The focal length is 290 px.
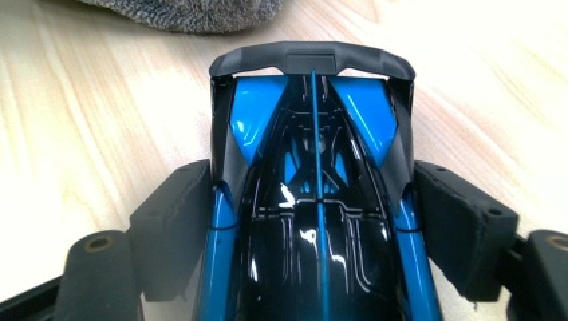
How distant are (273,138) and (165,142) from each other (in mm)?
65

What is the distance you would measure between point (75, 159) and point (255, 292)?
0.100 metres

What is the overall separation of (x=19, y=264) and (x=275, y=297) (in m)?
0.097

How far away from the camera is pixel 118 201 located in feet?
0.366

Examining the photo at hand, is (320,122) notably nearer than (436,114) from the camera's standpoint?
Yes

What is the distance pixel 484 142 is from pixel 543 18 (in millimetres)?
98

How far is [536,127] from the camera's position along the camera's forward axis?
128 millimetres

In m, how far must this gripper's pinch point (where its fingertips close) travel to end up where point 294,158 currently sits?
0.037

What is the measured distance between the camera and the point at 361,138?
0.259 feet

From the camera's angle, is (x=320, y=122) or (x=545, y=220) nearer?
(x=320, y=122)

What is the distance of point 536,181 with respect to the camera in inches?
4.57

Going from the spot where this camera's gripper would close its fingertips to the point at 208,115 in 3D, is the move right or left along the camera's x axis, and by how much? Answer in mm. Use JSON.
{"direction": "left", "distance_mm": 42}

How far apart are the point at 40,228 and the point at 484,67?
0.670 ft

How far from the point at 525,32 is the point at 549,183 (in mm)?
89

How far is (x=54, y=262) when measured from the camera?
0.332 feet

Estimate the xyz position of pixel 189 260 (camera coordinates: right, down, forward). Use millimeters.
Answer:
(-23, 24, 70)

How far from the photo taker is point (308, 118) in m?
0.080

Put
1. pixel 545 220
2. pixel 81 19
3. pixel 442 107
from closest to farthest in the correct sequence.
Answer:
pixel 545 220 → pixel 442 107 → pixel 81 19

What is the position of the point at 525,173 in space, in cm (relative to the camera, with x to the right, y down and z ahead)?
(9.8, 0.5, 11.7)

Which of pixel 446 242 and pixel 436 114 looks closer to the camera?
pixel 446 242

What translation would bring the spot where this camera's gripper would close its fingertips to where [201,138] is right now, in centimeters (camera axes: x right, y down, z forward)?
(-4.4, -1.6, 1.2)

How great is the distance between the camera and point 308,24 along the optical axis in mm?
155

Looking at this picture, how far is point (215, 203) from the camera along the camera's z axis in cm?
7.4

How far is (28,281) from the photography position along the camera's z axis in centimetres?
9.8

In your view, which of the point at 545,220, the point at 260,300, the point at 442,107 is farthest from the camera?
the point at 442,107

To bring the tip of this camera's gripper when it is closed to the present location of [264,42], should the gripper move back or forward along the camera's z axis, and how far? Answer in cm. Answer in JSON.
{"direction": "forward", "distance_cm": 3.7}

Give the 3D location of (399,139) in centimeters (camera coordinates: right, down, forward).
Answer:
(3.2, -0.6, 7.9)
